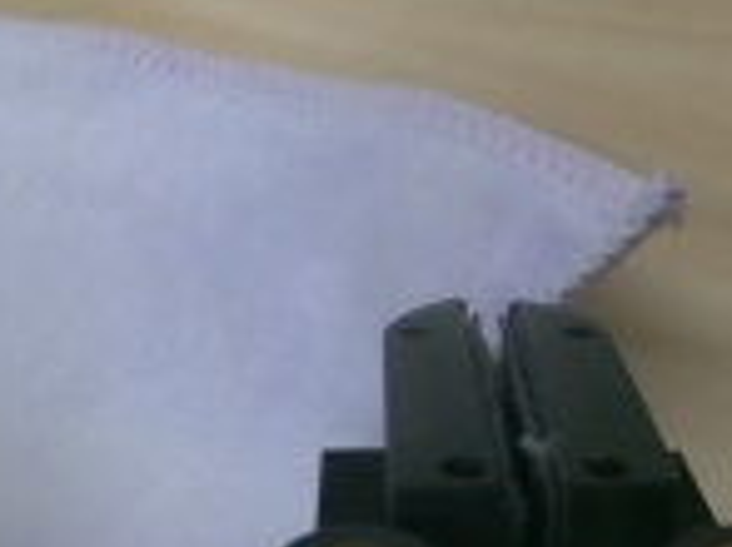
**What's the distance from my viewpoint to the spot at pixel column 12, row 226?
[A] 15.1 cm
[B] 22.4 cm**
A

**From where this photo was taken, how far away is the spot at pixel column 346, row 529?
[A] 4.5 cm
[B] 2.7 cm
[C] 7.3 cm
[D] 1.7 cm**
C

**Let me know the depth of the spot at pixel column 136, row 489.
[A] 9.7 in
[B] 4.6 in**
B

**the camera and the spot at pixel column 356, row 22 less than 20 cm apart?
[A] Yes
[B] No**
A

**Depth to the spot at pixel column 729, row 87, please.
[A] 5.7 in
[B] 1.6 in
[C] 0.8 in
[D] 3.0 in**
A

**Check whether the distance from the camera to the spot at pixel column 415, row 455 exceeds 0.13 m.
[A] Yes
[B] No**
B

